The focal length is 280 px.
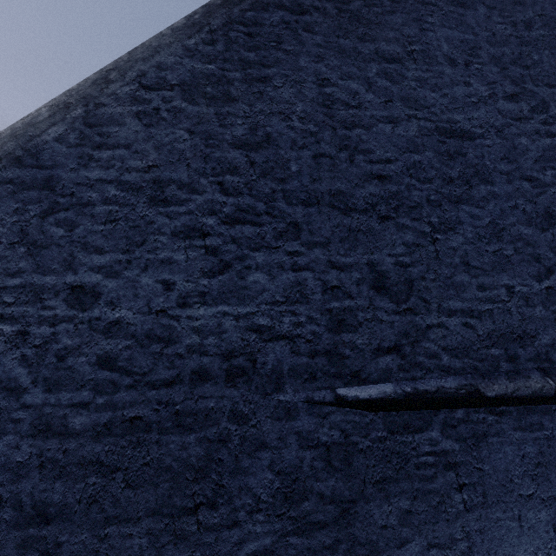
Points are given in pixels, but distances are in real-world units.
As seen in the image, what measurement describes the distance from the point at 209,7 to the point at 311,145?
5.53 feet

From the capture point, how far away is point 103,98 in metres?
2.27

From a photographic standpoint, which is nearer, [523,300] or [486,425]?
[486,425]

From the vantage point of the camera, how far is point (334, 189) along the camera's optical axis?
7.70 feet

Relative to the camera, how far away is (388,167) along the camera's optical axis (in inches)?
96.1

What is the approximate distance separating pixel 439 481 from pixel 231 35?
4051 millimetres

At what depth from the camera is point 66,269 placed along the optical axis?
2.01 meters

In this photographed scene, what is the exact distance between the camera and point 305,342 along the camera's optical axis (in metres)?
2.11

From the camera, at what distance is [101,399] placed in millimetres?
1898

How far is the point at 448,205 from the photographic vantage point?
2438 millimetres

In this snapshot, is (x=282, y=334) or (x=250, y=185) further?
(x=250, y=185)

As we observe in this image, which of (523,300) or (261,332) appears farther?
(523,300)

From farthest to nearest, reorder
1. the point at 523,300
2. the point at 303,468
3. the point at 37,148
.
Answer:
the point at 523,300
the point at 37,148
the point at 303,468

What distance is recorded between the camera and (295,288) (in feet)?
7.09

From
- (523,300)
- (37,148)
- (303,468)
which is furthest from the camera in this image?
(523,300)

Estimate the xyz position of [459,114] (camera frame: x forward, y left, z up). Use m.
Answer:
(2.62, -1.71, 1.55)

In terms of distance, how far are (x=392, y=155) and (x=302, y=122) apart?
84 centimetres

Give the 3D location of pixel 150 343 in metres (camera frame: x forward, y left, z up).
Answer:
(1.99, 0.91, -0.47)

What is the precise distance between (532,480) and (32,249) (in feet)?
13.5

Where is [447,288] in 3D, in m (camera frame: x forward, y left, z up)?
(2.30, -1.40, -0.09)

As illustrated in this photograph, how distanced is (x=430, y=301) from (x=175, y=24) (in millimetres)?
3354

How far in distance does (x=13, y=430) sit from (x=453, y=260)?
3445 millimetres

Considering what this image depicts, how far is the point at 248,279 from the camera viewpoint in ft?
7.01
